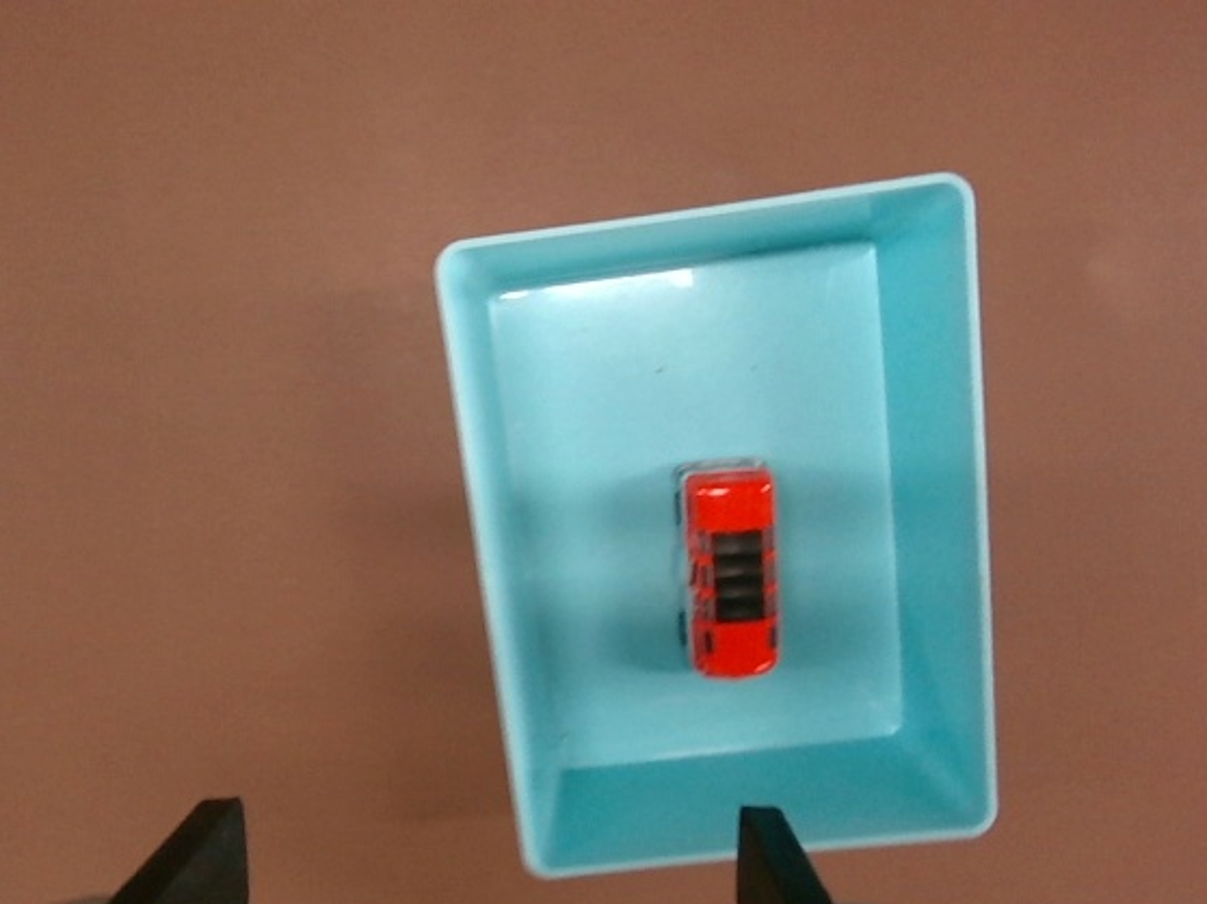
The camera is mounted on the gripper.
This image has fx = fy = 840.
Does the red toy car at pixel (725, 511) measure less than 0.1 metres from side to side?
yes
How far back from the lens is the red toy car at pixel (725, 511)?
Relative to the camera, the red toy car at pixel (725, 511) sits at a depth of 0.435 metres.
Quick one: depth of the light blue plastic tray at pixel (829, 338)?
The camera sees the light blue plastic tray at pixel (829, 338) at a depth of 0.477 metres.
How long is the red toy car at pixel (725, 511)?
The overall length of the red toy car at pixel (725, 511) works out to 0.116 metres.
